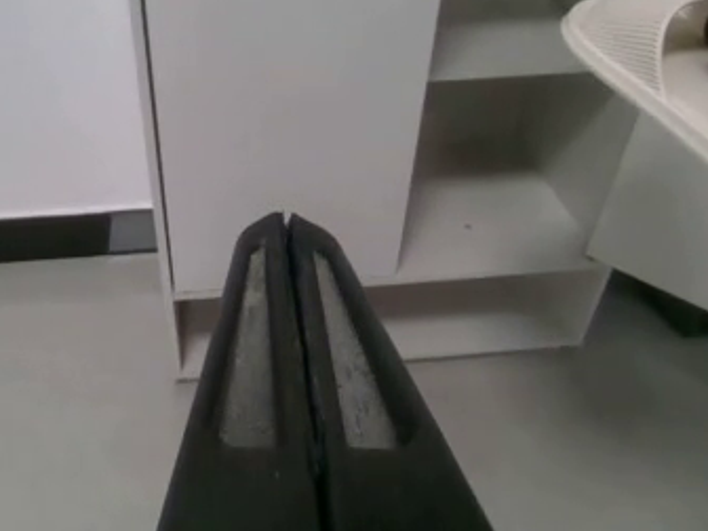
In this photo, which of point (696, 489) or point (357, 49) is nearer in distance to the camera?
point (357, 49)

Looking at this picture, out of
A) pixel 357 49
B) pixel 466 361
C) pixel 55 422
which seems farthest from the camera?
pixel 466 361

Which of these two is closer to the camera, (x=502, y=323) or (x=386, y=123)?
(x=386, y=123)

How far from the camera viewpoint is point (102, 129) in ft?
2.58

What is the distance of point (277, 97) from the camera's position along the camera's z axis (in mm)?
558

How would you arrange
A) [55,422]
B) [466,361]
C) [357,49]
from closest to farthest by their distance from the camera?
1. [357,49]
2. [55,422]
3. [466,361]

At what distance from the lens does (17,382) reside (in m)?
0.72

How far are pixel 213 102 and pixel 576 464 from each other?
1.679 ft

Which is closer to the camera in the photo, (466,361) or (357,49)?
(357,49)

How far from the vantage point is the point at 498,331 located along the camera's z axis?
2.805 ft

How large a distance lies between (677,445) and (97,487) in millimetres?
595

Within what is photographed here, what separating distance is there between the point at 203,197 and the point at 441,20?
13.10 inches

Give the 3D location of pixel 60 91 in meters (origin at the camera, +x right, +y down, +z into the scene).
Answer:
(-0.337, -0.200, 0.745)

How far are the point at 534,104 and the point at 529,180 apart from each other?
9.0 cm

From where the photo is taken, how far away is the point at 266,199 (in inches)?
24.19

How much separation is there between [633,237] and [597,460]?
0.748 ft

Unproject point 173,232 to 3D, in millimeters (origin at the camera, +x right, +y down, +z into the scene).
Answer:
(-165, -30, 611)

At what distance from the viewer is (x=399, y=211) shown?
2.180ft

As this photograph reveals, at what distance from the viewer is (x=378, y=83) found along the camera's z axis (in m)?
0.57

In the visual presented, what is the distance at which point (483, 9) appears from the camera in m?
0.77

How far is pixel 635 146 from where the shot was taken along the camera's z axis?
679 mm

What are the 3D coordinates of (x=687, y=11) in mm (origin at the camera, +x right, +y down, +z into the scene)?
(165, -128, 382)

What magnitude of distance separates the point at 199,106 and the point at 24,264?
0.46m
